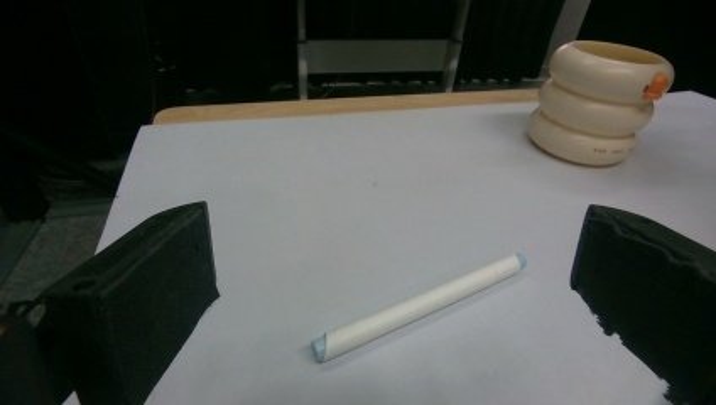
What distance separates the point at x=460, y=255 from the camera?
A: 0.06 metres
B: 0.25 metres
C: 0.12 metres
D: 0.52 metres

B: 0.25 metres

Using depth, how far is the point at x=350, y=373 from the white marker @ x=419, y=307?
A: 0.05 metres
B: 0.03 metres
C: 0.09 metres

A: 0.05 metres

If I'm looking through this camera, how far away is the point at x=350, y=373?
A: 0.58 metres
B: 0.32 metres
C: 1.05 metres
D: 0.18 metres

D: 0.18 metres

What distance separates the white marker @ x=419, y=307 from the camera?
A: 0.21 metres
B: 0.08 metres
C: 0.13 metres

A: 0.21 metres

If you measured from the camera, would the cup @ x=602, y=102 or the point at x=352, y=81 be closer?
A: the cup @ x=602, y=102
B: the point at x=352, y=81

A: the cup @ x=602, y=102

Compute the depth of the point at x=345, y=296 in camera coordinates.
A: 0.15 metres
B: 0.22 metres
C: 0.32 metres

B: 0.22 metres

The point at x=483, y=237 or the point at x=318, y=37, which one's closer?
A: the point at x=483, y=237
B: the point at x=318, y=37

A: the point at x=483, y=237

